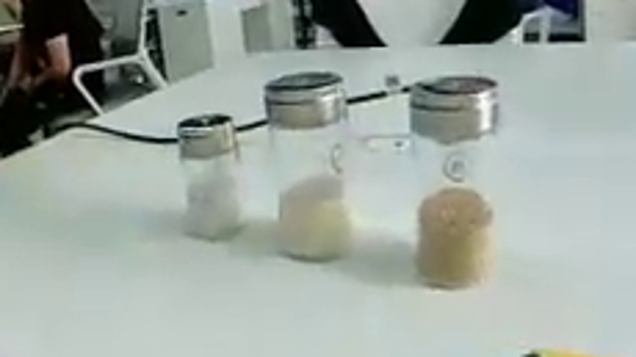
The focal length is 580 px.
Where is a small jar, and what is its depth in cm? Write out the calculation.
Pixel: (302, 101)
Opposite edges: (274, 167), (343, 164)
Size in pixels = sqrt((343 - 274)^2 + (167 - 164)^2) = 69 px
Actual size: about 4.5 cm
Distance = focal length * actual size / size in pixels = 580 * 4.5 / 69 = 37.8 cm
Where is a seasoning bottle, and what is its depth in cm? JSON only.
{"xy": [206, 139], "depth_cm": 42.5}
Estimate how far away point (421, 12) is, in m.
1.22
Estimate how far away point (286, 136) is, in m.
0.38
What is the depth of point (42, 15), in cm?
210.0
